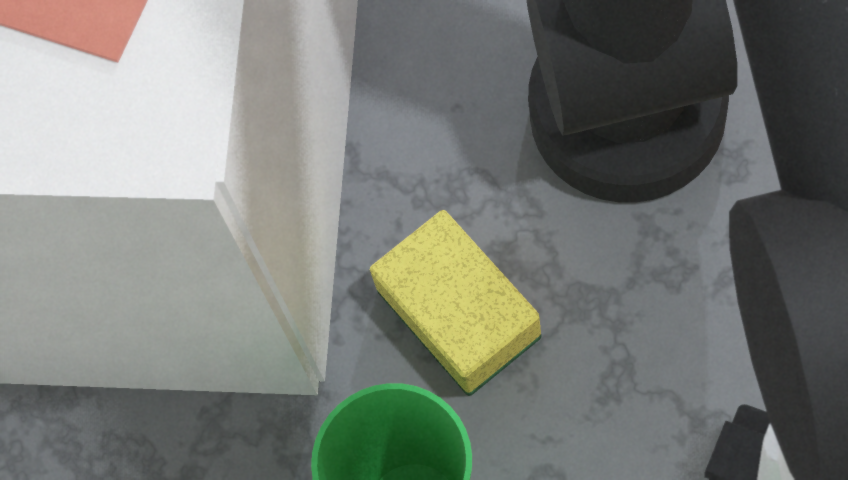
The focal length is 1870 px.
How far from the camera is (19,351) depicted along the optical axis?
102.7cm

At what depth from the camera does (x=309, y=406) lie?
1070 mm

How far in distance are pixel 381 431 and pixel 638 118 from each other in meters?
0.225

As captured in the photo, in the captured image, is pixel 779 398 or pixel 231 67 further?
pixel 231 67

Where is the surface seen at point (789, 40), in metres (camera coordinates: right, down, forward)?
(0.100, -0.054, 0.512)

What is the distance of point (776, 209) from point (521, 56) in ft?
2.055

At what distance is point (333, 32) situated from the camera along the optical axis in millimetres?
1069

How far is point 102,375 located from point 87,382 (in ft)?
0.067

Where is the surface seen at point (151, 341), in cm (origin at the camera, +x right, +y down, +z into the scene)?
(-14.4, 5.4, 99.2)

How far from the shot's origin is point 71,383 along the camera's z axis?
1.082 meters

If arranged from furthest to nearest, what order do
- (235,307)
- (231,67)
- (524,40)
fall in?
(524,40), (235,307), (231,67)

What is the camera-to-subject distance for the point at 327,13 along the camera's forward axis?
1.047m

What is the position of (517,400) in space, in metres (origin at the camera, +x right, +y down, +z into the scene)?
(0.053, 0.091, 1.059)

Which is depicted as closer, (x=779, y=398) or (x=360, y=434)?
(x=779, y=398)

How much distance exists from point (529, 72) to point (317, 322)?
0.211 meters

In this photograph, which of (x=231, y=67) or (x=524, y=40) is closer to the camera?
(x=231, y=67)

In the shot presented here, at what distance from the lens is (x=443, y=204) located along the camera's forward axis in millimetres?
1106

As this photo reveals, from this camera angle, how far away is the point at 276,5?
89.8 centimetres

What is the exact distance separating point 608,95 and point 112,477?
355 mm

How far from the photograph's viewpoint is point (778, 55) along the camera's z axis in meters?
0.516

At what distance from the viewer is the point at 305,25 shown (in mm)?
978

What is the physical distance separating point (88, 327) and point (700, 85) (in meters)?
0.346

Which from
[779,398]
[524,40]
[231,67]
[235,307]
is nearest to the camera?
[779,398]
